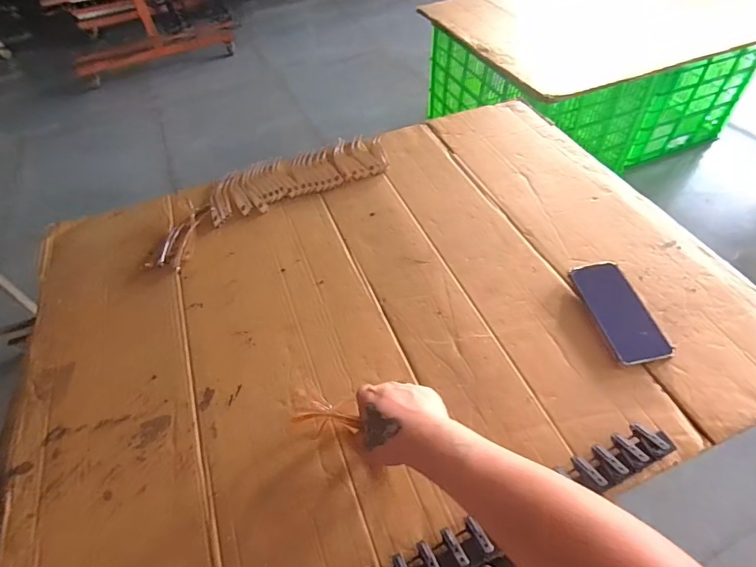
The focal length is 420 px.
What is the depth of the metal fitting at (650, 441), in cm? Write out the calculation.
Edge pixels: (636, 423), (663, 457)
True span parallel to the image plane ≈ 5.0 cm
Span in the image = √((663 − 636)² + (457 − 423)²) = 43 px
Depth = focal length × true span / span in the image = 420 × 5.0 / 43 = 48.8 cm
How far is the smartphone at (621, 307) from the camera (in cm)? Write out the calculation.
Edge pixels: (586, 265), (651, 362)
True span parallel to the image plane ≈ 16.1 cm
Span in the image = √((651 − 586)² + (362 − 265)²) = 117 px
Depth = focal length × true span / span in the image = 420 × 16.1 / 117 = 57.8 cm
